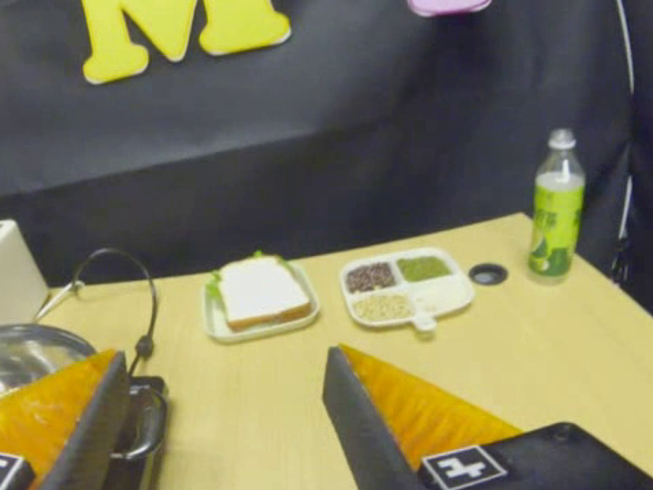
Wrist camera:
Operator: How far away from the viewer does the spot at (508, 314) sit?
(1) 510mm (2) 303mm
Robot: 1
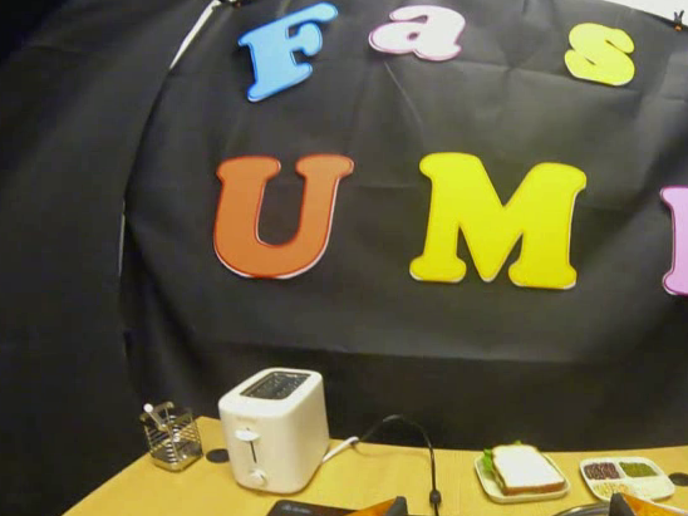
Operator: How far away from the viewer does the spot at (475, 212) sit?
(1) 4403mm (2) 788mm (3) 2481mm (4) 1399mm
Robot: 2
